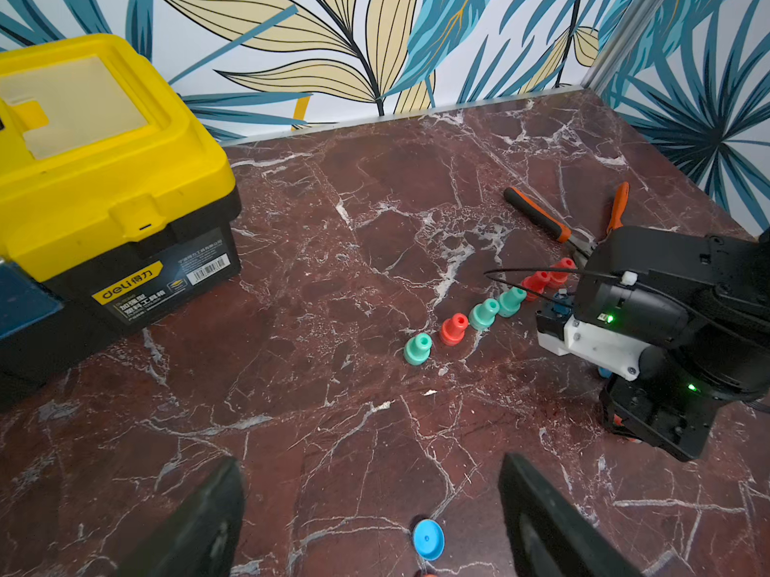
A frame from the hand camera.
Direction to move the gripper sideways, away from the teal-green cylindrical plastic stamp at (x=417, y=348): left.
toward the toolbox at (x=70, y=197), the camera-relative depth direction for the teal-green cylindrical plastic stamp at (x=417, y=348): closer
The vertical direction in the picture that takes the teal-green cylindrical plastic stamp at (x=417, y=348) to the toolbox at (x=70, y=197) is up.
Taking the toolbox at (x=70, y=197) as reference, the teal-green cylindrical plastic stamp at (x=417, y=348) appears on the right side in the photo.
